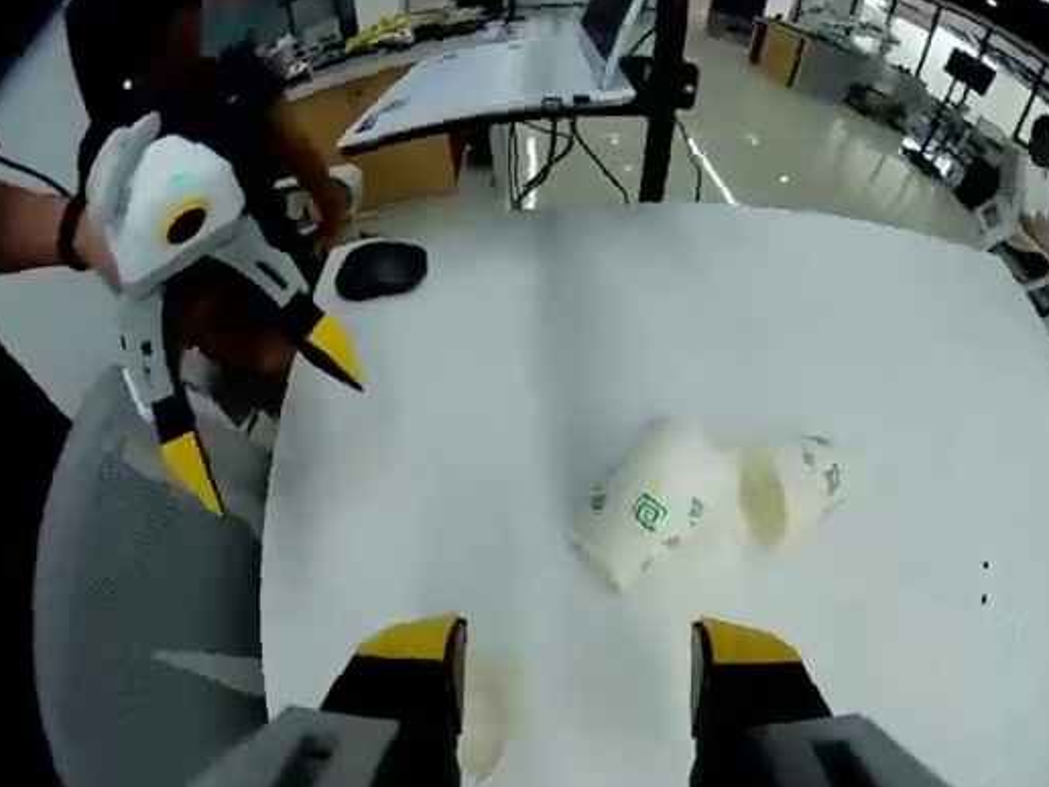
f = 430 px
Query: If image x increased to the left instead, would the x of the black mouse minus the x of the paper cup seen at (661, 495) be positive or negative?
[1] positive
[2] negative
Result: [1] positive
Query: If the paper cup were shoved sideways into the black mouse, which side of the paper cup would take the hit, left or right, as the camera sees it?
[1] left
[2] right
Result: [1] left
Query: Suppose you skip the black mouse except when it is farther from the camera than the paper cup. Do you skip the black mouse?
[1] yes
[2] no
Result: [2] no
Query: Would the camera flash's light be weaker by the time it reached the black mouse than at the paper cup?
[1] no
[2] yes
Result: [2] yes
